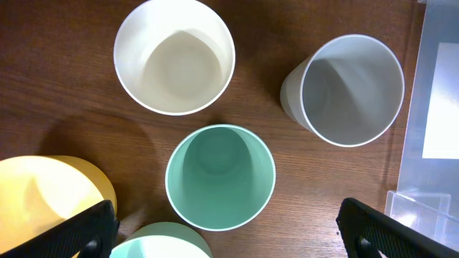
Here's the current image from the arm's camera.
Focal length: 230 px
Q1. What's the move from fingertips to the white cup at (174, 56), per gripper axis (cm)?
A1. 5.4 cm to the left; 3.7 cm up; 16.5 cm forward

Q2. does the gripper need to shift left to line up with the yellow bowl at (53, 185)
(yes/no)
A2. yes

Q3. Work out how far the gripper fingertips are from the green cup at (220, 172). [cm]
A3. 15.1 cm

Q4. how far is the yellow bowl at (53, 185) in front of gripper along the direction its pointing
[cm]
A4. 11.6 cm

